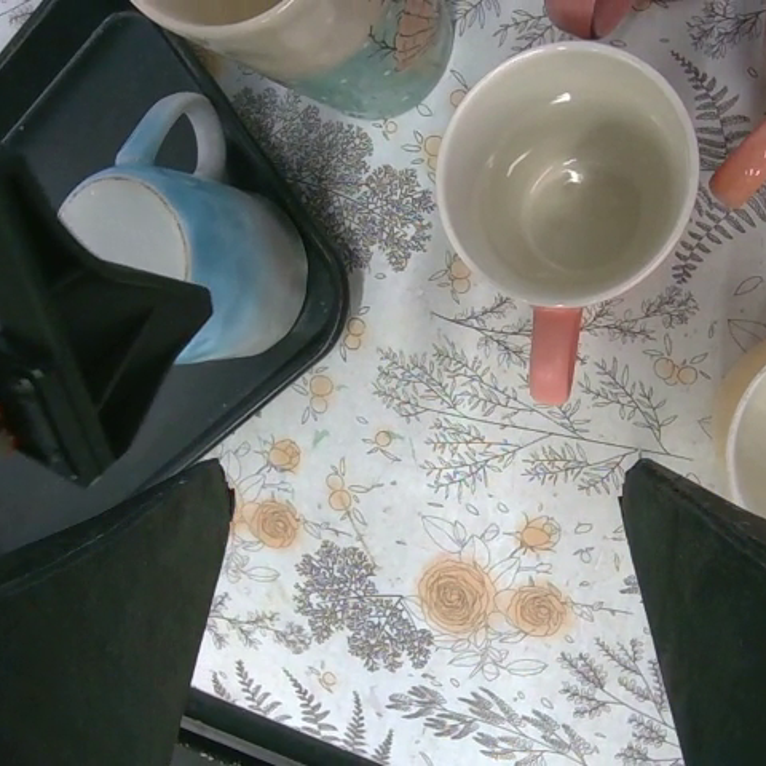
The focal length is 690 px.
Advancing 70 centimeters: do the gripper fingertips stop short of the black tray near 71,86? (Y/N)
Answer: N.
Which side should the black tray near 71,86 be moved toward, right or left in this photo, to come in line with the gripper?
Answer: Right.
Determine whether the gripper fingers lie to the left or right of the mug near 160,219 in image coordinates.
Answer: Right.
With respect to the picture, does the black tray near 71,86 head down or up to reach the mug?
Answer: Down.
